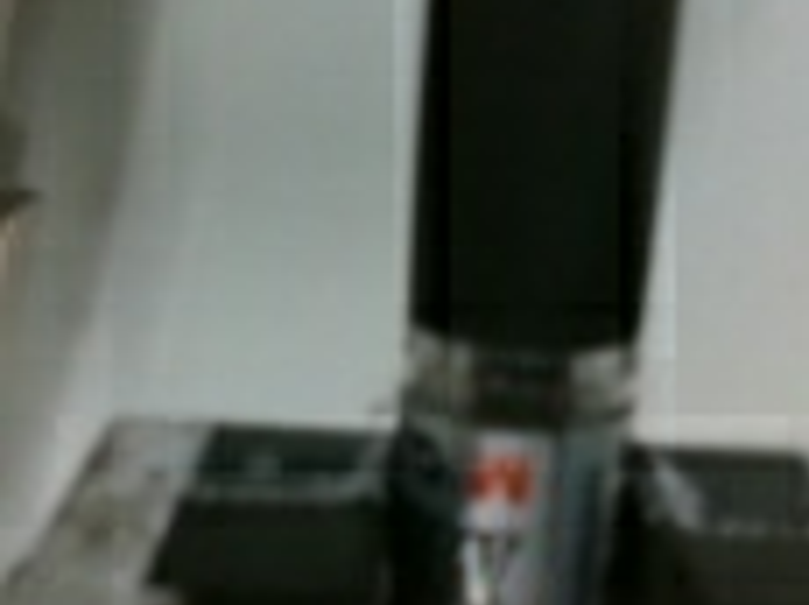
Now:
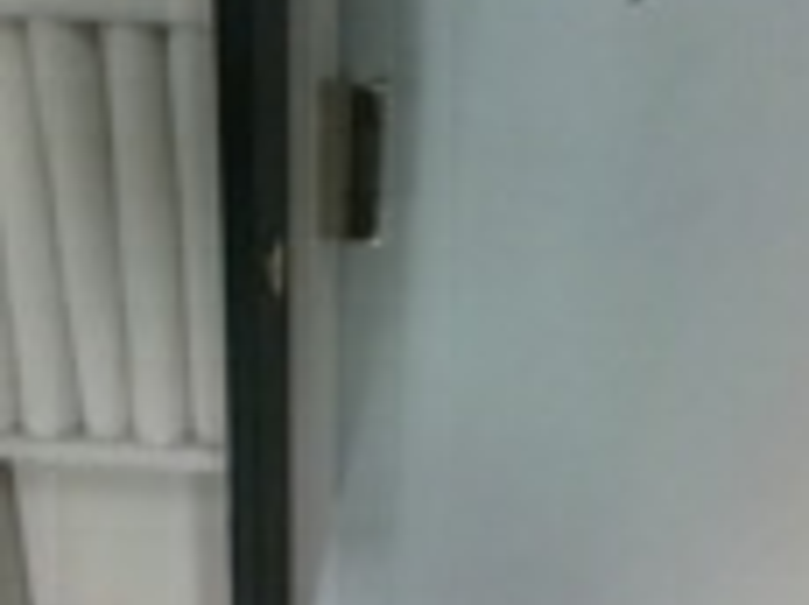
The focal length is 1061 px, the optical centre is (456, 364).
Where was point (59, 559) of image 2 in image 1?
out of view
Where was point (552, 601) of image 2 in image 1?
out of view
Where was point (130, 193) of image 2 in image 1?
out of view
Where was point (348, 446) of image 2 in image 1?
out of view
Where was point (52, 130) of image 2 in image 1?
out of view
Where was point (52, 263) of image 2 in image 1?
out of view
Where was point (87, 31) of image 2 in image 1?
out of view
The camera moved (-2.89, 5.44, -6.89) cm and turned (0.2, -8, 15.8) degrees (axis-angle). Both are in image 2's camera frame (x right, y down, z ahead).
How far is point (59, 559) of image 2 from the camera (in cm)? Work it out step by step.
Match in image 1: out of view, so can't triangulate
Estimated depth: about 23.7 cm
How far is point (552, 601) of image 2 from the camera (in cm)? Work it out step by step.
Match in image 1: out of view, so can't triangulate
Estimated depth: about 33.7 cm
